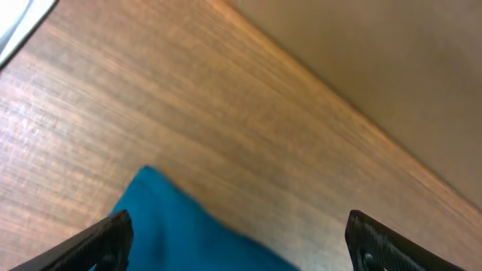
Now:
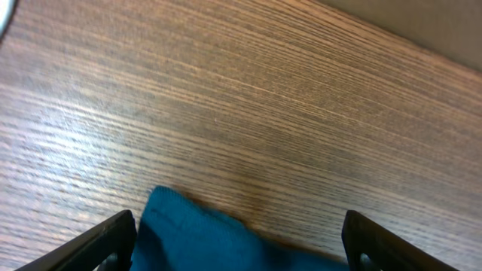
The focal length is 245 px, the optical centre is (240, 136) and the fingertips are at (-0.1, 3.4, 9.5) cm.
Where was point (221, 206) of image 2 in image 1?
[187, 190]
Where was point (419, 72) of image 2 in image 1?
[347, 125]
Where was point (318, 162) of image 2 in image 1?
[264, 173]
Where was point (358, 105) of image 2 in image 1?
[302, 139]
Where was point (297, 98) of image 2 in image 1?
[259, 123]
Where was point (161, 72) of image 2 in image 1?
[164, 80]
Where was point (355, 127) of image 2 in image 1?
[296, 154]
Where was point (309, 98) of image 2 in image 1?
[269, 126]
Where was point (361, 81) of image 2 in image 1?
[307, 122]
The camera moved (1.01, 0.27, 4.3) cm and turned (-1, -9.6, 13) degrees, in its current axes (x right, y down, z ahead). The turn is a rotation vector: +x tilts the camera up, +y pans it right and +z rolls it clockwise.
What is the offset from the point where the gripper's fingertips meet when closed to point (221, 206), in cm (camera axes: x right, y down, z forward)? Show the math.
Same point in image 1: (187, 190)
Lens distortion: small
Corrected for the turn = (187, 190) rotated by (1, 9.6, -13) degrees = (241, 190)
Disparity in x = 241 − 221 = 20 px
Pixels from centre = 241 − 240 = 1 px
Depth = (focal length × move right − pixels from centre × move ahead) ÷ disparity = (245 × 1.01 − 1 × 4.3) ÷ 20 = (247.45 − 4.3) ÷ 20 = 243.15 ÷ 20 = 12.2 cm
Right of the camera = (x − centre x) × depth ÷ focal length = (221 − 240) × 12.2 ÷ 245 = -0.9 cm
Down from the camera = (y − centre y) × depth ÷ focal length = (206 − 136) × 12.2 ÷ 245 = 3.5 cm
From the fingertips = (right, down, depth) − fingertips = (-0.9, 3.5, 12.2) − (-0.1, 3.4, 9.5) = (-0.8, 0.1, 2.7) cm
If I closed now, would that point be between the fingertips? no
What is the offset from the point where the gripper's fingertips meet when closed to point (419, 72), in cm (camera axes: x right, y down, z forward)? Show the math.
Same point in image 1: (347, 125)
Lens distortion: small, but the shift is too small to rely on once the turn is undone
Estimated depth ≈ 15.9 cm
Right of the camera = (x − centre x) × depth ÷ focal length = (419 − 240) × 15.9 ÷ 245 = 11.6 cm
Down from the camera = (y − centre y) × depth ÷ focal length = (72 − 136) × 15.9 ÷ 245 = -4.2 cm
From the fingertips = (right, down, depth) − fingertips = (11.6, -4.2, 15.9) − (-0.1, 3.4, 9.5) = (11.7, -7.6, 6.4) cm
If I closed now, would that point be between the fingertips? no
